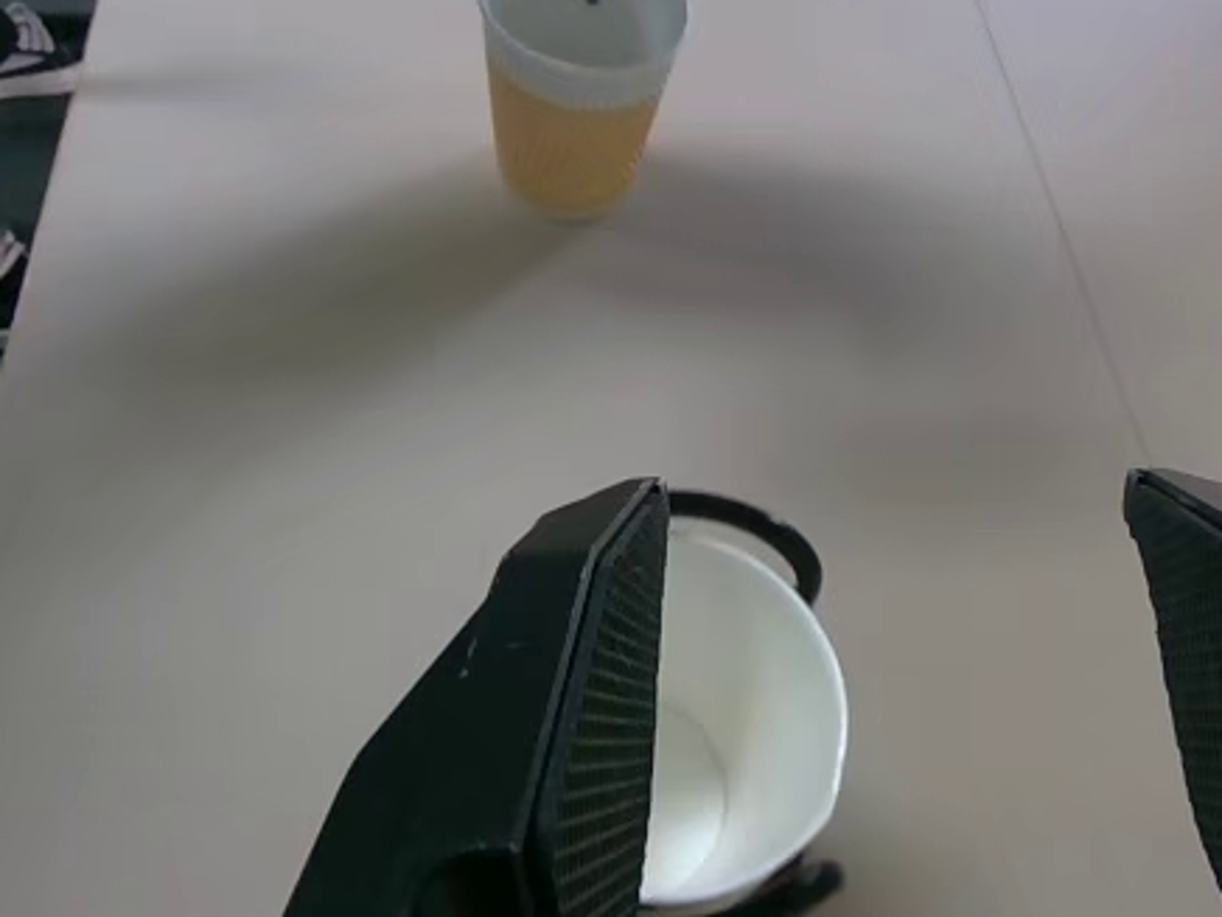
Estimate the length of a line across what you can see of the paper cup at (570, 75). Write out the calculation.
Physical size ≈ 5.9 cm
Endpoints: (489, 75), (668, 75)
Size in the image = 668 − 489 = 179 px
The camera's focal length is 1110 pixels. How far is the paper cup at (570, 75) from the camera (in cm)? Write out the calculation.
Distance = focal length × physical size / size in the image = 1110 × 5.9 / 179 = 36.6 cm
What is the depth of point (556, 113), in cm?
36.6
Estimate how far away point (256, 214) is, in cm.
38.5
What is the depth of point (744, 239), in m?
0.43
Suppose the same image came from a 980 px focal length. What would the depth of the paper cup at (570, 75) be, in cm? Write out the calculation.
Distance = focal length × physical size / size in the image = 980 × 5.9 / 179 = 32.3 cm
